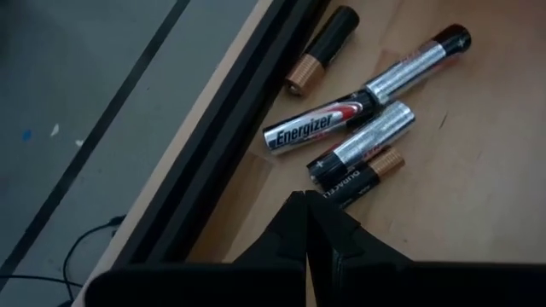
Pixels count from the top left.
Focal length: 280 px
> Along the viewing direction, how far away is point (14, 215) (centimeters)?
121.2 centimeters
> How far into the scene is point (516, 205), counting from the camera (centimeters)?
10.6 centimeters
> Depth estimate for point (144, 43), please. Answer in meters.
1.328 meters
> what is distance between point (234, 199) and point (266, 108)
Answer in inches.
1.8 inches
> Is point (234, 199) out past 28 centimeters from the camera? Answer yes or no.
no
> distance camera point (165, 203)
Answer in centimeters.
11.7 centimeters
